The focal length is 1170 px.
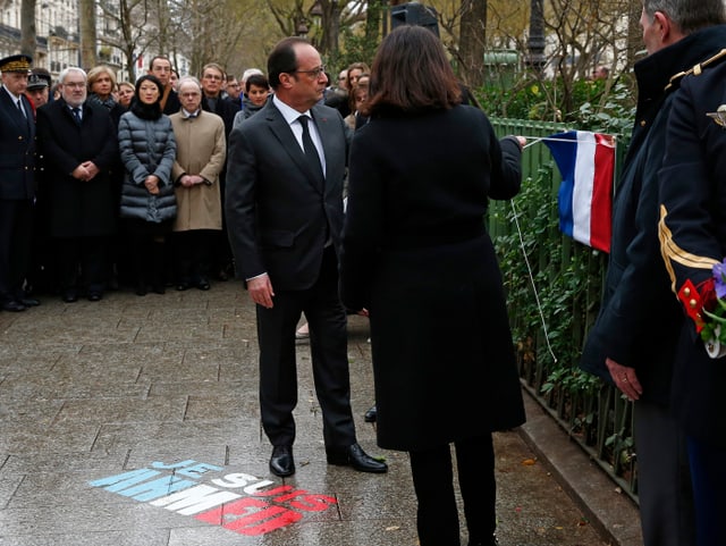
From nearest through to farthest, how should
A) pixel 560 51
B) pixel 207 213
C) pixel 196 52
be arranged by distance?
pixel 560 51 → pixel 207 213 → pixel 196 52

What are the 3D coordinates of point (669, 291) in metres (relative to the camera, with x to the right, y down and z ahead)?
(0.83, 0.05, 3.15)

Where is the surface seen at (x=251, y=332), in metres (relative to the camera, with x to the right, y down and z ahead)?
(-0.91, 0.48, 9.48)

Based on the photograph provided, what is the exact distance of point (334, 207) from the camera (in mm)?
5656

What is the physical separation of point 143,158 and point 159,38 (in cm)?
3120

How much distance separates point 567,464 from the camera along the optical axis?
5629 mm

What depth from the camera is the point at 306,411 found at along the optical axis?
6.98 m

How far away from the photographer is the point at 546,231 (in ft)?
20.9

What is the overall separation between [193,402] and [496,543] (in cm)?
310

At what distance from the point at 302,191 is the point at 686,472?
8.99 ft

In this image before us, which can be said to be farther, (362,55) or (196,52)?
(196,52)

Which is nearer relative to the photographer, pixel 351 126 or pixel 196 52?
pixel 351 126

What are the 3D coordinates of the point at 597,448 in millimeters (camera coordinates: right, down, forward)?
(1133, 850, 5645)

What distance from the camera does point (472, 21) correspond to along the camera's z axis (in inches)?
487

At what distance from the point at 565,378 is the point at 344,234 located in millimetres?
2086

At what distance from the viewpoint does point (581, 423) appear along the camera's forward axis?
19.3 feet

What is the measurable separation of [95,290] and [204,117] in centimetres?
200

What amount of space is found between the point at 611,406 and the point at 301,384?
110 inches

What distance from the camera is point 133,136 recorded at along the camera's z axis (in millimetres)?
11008

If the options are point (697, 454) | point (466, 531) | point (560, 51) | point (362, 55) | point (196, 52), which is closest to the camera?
point (697, 454)

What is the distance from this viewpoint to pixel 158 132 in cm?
1108

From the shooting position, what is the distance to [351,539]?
4918 mm

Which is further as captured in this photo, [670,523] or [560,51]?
[560,51]
